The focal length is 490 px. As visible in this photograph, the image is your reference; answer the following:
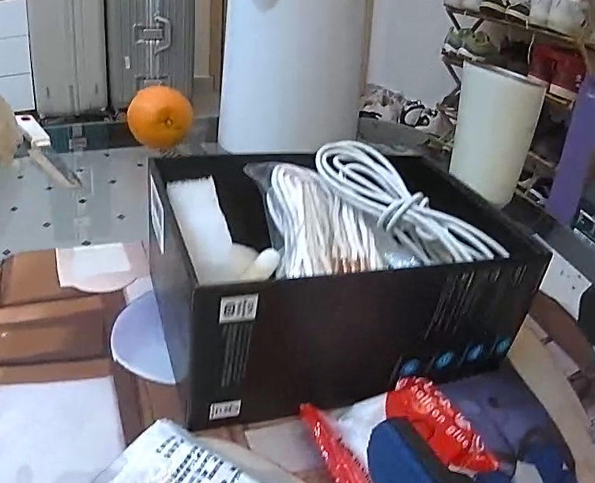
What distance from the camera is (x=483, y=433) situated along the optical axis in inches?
8.21

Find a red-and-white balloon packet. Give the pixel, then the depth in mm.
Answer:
[438,427], 178 mm

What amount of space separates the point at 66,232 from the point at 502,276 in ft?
0.885

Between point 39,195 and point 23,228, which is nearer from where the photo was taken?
point 23,228

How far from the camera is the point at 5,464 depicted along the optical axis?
147 millimetres

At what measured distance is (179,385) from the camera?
19.1 centimetres

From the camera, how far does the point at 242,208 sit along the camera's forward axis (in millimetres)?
278

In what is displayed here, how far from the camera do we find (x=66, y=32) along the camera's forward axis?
156.1 centimetres

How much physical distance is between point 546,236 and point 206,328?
1.273 ft

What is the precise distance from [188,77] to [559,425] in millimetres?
1916

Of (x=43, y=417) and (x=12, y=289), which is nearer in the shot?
(x=43, y=417)

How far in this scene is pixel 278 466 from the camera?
17.7cm

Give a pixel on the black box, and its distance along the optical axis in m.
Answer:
(328, 340), 0.182 m

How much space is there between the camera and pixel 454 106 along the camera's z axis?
6.204 feet

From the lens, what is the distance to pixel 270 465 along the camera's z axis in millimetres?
177

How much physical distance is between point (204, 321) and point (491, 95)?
354mm

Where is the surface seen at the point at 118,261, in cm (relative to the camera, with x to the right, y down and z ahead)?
(-10.7, 1.2, 27.9)

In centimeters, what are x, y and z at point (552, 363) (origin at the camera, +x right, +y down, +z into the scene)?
(16.1, 6.8, 26.3)

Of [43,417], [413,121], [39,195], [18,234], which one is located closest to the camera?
[43,417]
